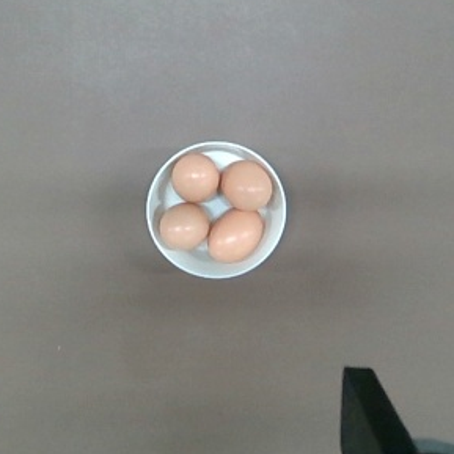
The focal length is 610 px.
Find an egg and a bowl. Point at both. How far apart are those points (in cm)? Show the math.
Egg: pixel (237, 233), depth ≈ 52.0 cm
Bowl: pixel (195, 261), depth ≈ 53.4 cm
Difference across the image ≈ 4.5 cm
Depth difference = 53.4 - 52.0 = 1.4 cm
Total distance = √(difference across the image² + depth difference²) = √(4.5² + 1.4²) = 4.7 cm
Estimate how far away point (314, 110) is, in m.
0.56
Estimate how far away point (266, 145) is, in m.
0.56
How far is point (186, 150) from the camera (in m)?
0.53
